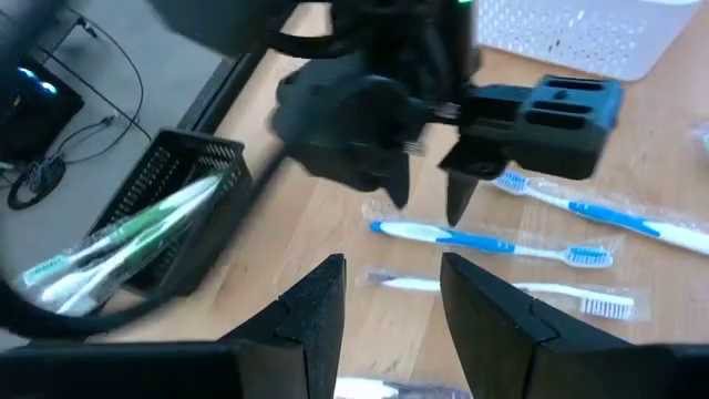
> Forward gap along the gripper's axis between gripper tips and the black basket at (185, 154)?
around 28.4 cm
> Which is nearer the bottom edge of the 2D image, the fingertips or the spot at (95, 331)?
the spot at (95, 331)
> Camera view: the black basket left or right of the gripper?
left
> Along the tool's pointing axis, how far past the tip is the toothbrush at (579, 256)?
around 14.1 cm
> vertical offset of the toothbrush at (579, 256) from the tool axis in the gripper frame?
7.3 cm down
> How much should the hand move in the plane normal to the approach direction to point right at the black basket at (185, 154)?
19.7 cm left / 2.7 cm down
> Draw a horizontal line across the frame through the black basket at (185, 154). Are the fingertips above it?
no
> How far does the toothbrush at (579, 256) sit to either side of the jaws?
15.6 cm right
